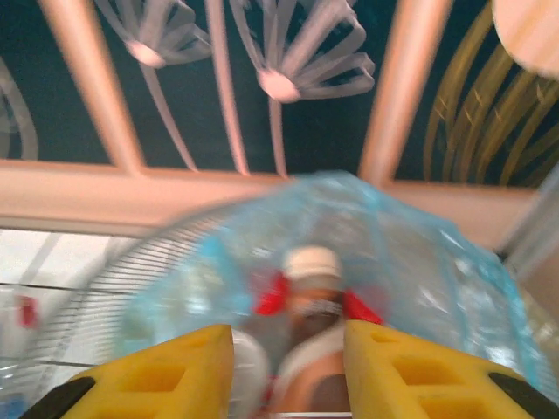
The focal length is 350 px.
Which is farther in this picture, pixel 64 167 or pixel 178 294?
pixel 64 167

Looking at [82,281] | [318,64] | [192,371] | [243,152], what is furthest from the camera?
[82,281]

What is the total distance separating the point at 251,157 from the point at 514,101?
1.041 feet

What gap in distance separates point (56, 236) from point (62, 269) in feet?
0.234

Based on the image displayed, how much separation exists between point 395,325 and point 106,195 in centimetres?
49.5

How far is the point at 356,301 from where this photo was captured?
205 millimetres

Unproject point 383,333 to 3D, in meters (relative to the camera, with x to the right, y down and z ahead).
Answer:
(0.024, 0.028, 0.080)

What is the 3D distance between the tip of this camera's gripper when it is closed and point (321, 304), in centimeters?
10.6

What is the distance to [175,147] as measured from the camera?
46.6 centimetres

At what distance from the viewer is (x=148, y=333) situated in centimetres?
17.5

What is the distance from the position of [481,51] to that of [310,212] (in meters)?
0.280

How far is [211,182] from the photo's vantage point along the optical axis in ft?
1.668

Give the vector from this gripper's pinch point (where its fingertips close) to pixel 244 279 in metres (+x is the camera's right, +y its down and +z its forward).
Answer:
(-0.022, 0.004, 0.107)

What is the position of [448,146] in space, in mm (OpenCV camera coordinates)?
(214, -85, 433)

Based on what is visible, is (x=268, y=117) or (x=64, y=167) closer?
(x=268, y=117)

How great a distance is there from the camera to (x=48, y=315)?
462 millimetres

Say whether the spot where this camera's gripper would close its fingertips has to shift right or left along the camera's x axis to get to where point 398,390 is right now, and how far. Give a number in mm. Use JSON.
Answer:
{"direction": "right", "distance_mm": 18}

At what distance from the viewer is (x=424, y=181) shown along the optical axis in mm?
478

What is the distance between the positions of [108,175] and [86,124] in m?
0.088

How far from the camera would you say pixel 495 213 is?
51.3 centimetres

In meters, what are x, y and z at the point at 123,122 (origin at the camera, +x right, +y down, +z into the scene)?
(-0.201, -0.117, 0.443)

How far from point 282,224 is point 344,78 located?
0.238m

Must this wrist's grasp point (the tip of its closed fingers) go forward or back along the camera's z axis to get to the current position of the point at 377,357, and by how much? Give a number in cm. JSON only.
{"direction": "back", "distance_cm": 2.4}

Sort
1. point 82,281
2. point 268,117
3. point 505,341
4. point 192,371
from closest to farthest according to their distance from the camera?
point 192,371 → point 505,341 → point 268,117 → point 82,281

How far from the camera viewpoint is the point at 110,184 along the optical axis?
1.730 feet

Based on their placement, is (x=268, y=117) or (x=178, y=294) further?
(x=268, y=117)

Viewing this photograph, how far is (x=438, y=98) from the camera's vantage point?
38.7 cm
